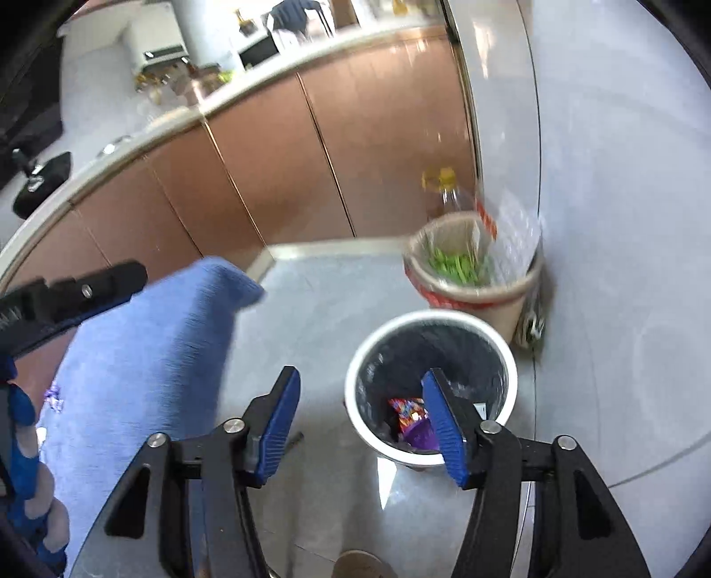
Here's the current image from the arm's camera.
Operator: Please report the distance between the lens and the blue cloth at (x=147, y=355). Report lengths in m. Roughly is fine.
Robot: 0.24 m from the camera.
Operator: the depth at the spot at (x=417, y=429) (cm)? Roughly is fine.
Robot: About 43 cm from the camera.
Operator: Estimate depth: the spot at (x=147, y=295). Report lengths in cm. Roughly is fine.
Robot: Approximately 35 cm.
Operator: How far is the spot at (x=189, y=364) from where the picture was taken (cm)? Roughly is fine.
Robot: It's roughly 24 cm from the lens.
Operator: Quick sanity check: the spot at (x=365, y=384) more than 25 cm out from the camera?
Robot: Yes.
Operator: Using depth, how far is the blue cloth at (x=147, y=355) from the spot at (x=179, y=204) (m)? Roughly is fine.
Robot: About 0.75 m apart.
